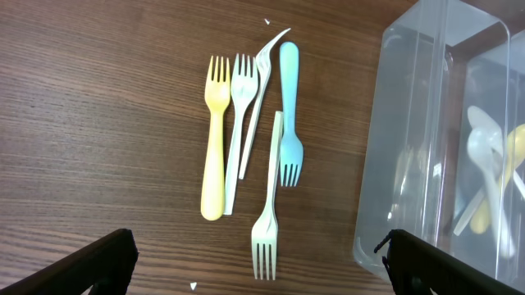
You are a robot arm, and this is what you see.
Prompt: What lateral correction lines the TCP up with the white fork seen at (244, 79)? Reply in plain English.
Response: About 18 mm left.

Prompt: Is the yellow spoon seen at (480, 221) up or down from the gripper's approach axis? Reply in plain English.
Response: It's down in the gripper's frame.

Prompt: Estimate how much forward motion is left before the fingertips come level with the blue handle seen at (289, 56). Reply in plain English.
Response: Roughly 235 mm.

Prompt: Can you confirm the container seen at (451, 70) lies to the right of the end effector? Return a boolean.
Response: true

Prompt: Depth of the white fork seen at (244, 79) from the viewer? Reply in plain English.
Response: 267 mm or so.

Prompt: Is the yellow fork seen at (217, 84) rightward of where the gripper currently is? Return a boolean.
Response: false

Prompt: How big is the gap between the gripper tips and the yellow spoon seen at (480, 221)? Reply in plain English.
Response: Something like 378 mm.

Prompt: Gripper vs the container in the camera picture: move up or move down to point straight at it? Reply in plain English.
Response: Up.

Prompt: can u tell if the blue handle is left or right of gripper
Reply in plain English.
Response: That's right.

